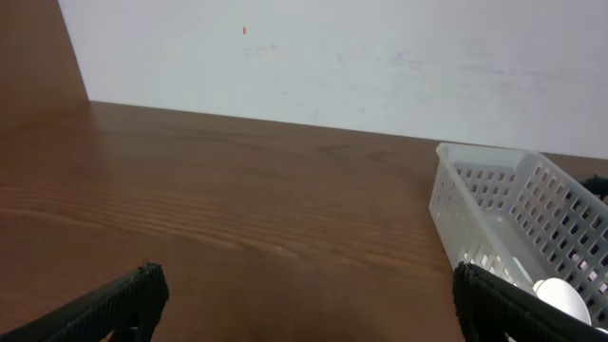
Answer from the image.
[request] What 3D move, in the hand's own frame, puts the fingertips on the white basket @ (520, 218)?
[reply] right by 26.7 centimetres / down by 14.9 centimetres / forward by 24.8 centimetres
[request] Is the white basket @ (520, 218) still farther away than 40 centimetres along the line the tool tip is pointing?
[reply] no
